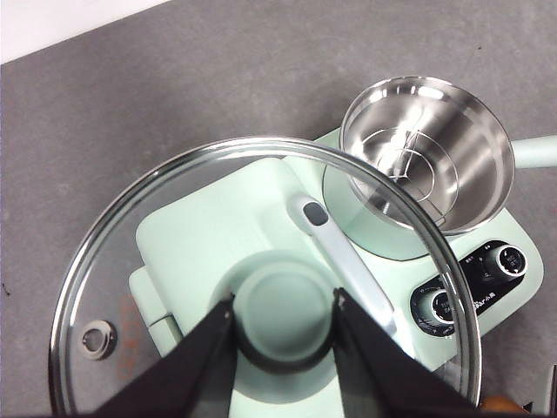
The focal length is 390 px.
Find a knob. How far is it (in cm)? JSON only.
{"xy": [506, 263], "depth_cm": 38.8}
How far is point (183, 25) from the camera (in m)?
0.553
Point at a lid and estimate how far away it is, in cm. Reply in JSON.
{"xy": [232, 217], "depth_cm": 36.6}
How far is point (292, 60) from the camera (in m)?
0.546
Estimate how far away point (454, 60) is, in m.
0.574
